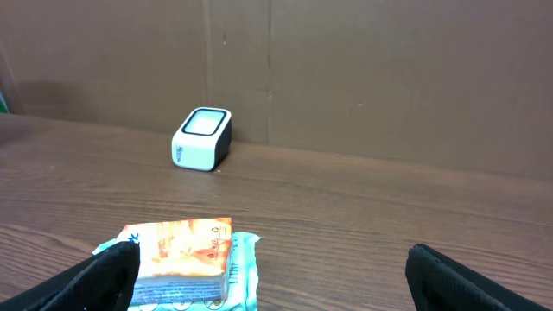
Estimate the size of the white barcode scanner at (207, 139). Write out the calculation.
True size ≈ 11.4 cm
Edge pixels: (173, 139), (231, 139)
Apparent size = 231 − 173 = 58 px
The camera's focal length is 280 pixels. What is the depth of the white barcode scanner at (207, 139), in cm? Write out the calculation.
Depth = focal length × true size ÷ apparent size = 280 × 11.4 ÷ 58 = 55.0 cm
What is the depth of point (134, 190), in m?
0.47
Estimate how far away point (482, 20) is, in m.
0.47
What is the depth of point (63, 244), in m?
0.35
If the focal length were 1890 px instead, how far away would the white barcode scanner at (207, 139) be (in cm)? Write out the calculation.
Depth = focal length × true size ÷ apparent size = 1890 × 11.4 ÷ 58 = 371.5 cm
